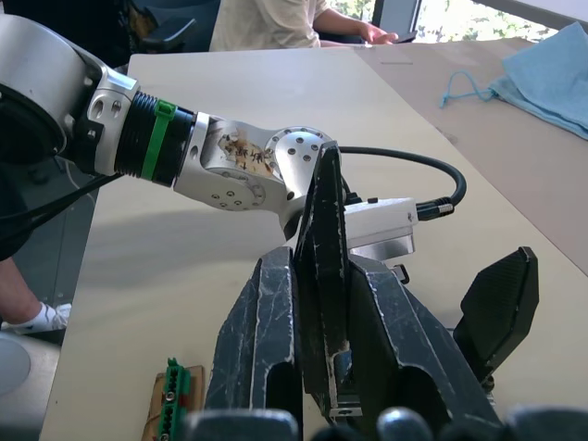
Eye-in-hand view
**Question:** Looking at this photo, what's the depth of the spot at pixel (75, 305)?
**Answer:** 0.253m

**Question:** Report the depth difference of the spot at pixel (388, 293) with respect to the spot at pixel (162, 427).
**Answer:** -0.117m

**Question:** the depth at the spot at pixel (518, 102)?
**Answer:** 0.495m

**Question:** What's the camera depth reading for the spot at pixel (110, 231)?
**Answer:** 0.306m

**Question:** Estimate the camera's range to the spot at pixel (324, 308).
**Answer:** 0.085m

